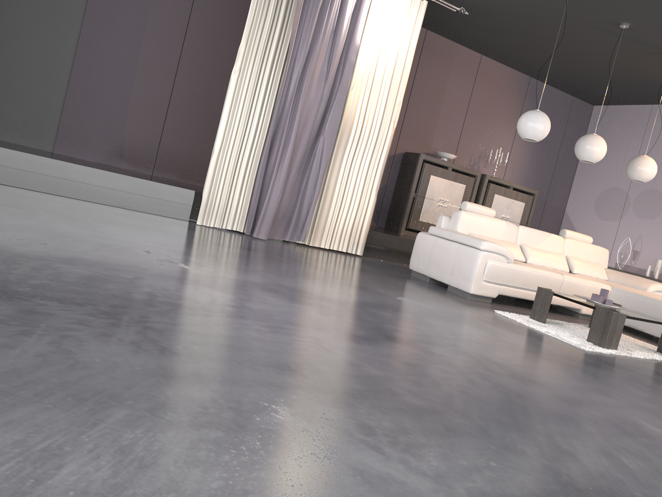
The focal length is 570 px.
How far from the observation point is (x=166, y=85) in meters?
6.18

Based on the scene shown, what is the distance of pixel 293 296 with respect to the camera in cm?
318

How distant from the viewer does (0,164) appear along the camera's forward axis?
4721mm

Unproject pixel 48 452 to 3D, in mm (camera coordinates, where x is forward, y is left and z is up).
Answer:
(1096, 540, -443)

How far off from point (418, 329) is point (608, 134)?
7201mm

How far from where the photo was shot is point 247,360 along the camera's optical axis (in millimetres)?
1918

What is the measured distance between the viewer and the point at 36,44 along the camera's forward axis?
5.59m

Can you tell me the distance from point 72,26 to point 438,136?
4704mm

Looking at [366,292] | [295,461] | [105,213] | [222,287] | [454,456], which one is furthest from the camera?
[105,213]

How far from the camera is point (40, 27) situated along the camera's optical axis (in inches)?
220

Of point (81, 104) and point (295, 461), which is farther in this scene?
point (81, 104)

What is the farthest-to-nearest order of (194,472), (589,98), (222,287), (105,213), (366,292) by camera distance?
(589,98) → (105,213) → (366,292) → (222,287) → (194,472)

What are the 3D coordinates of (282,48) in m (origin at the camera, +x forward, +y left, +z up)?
(5.53, 0.47, 1.65)

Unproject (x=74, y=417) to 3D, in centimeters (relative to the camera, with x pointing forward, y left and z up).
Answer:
(125, 56, -43)

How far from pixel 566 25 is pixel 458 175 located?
7.44ft

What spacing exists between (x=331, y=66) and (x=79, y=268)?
3660 mm

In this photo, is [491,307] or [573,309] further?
[573,309]

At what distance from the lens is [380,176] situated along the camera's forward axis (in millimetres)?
6256

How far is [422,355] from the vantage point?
2.59 meters

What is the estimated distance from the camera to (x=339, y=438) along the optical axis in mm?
1489

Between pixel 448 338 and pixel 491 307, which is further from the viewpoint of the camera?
pixel 491 307

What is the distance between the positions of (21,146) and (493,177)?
19.1 feet

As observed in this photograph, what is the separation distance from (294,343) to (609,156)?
8054mm
